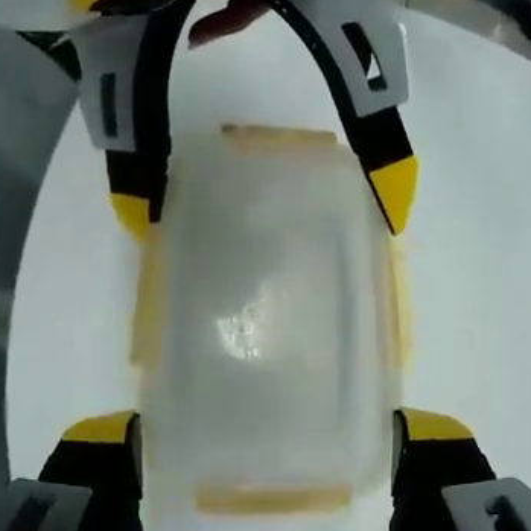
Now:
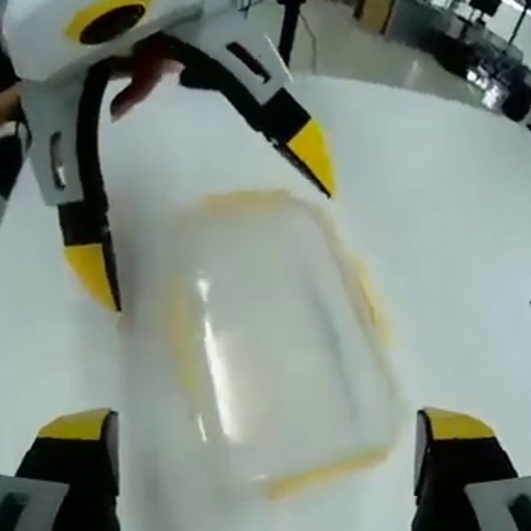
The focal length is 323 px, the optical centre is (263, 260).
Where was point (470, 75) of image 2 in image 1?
out of view
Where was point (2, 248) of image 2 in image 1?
[72, 132]
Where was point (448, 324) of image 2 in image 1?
[523, 278]
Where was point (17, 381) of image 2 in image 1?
[75, 267]
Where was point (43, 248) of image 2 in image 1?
hidden
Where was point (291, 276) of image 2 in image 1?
hidden
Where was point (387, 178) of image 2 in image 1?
[480, 121]
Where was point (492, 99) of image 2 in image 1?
out of view
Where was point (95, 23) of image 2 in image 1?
on the gripper
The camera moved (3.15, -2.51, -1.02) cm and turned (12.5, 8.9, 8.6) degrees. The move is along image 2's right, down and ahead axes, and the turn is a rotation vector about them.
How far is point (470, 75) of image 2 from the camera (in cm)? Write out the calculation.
Same point in image 1: out of view, so can't triangulate
Estimated depth ≈ 308.8 cm
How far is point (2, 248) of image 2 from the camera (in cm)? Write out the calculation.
Same point in image 1: (72, 132)
Lens distortion: too large to triangulate
Estimated depth ≈ 24.3 cm
